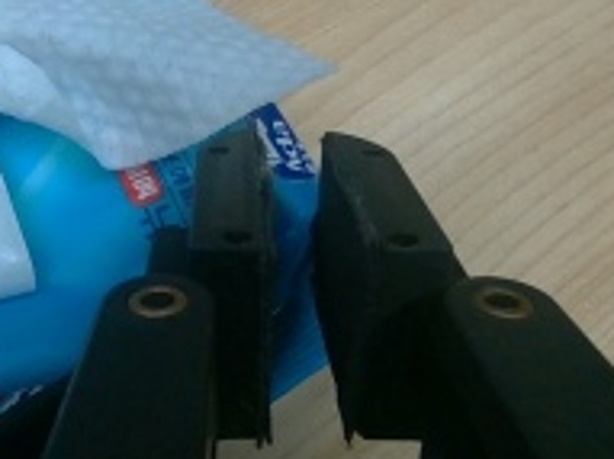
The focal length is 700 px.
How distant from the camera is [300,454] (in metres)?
0.145

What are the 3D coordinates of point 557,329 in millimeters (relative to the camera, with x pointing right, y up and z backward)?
(24, -9, -72)

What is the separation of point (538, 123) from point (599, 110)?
0.016m

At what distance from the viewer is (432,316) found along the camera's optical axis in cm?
7.8

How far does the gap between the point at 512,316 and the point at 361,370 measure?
0.061 ft

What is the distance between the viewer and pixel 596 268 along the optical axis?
0.541ft

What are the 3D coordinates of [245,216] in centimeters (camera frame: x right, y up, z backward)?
(-0.8, 0.2, -8.5)

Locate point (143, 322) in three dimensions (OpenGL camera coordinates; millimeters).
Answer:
(-16, -9, -69)

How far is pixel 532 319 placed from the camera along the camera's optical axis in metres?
0.073

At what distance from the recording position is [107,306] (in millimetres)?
70

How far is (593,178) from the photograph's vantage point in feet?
0.575

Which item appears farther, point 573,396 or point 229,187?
point 229,187

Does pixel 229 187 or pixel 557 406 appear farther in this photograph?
pixel 229 187

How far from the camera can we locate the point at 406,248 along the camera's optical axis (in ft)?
0.260

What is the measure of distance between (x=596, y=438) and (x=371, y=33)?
0.499ft

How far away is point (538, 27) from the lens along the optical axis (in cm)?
19.5

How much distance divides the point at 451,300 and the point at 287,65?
2.80 inches

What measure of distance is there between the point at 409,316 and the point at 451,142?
4.16 inches

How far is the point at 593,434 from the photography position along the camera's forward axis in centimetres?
5.8

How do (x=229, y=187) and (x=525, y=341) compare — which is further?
(x=229, y=187)
